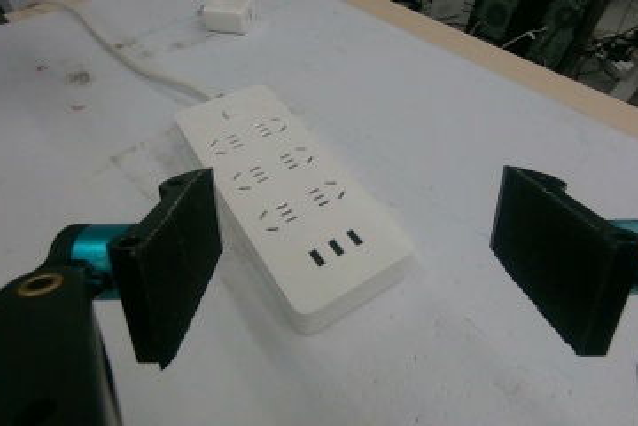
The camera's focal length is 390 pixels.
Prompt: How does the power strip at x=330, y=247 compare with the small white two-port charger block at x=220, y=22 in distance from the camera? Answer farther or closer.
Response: Closer.

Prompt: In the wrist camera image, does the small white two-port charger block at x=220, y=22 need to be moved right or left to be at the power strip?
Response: Right.

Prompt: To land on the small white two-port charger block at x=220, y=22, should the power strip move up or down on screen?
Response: Up.

